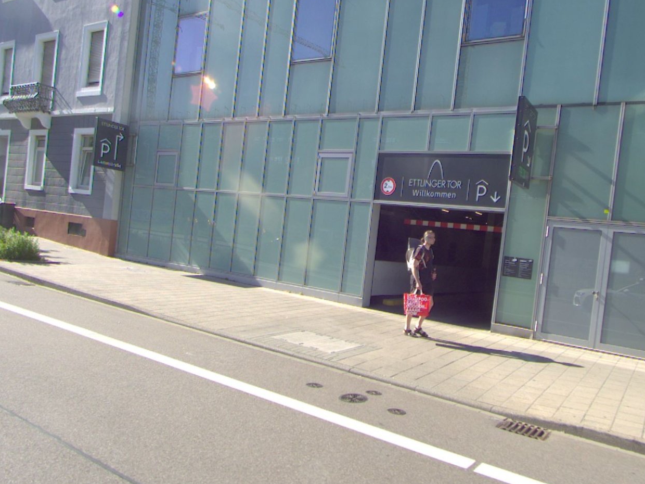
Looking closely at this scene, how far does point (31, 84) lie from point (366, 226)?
17.1m

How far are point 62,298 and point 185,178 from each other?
7047 millimetres

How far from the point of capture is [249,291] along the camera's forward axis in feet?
44.2

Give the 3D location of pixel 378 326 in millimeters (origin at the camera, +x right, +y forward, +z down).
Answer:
(1145, 10172, 1632)

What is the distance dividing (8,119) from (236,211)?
14166mm

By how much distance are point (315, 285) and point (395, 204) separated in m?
3.02

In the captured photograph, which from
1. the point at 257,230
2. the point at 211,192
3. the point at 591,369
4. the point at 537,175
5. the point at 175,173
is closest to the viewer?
the point at 591,369

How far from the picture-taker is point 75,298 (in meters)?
10.7

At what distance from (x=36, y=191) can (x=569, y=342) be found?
67.3 feet

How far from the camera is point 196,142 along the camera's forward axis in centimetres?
1654

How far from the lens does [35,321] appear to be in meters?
7.75

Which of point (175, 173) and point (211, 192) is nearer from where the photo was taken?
point (211, 192)

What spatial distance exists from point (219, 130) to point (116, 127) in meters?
4.22

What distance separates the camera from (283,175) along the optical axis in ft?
47.0

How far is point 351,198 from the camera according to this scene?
1288 cm

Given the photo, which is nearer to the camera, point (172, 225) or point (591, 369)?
point (591, 369)

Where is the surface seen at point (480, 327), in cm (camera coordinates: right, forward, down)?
(363, 1142, 187)

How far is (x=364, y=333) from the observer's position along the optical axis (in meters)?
9.44

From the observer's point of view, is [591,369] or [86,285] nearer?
[591,369]

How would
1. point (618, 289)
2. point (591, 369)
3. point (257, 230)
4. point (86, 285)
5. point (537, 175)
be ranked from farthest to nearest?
point (257, 230)
point (86, 285)
point (537, 175)
point (618, 289)
point (591, 369)

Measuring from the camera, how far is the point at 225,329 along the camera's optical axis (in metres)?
8.78

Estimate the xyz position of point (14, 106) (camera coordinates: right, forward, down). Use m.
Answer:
(-12.89, 23.12, -5.45)

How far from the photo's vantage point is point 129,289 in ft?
39.2
